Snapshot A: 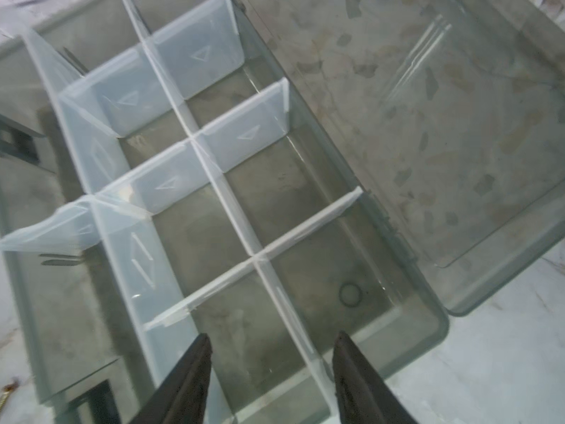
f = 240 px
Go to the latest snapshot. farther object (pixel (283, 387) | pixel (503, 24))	Pixel (503, 24).
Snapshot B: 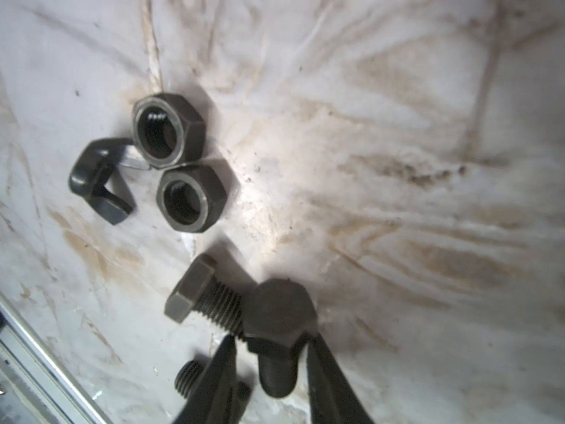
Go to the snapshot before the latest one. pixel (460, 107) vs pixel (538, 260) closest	Pixel (538, 260).
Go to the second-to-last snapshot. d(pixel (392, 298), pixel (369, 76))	16.3 centimetres.
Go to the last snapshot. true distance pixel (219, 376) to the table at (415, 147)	8.4 centimetres.
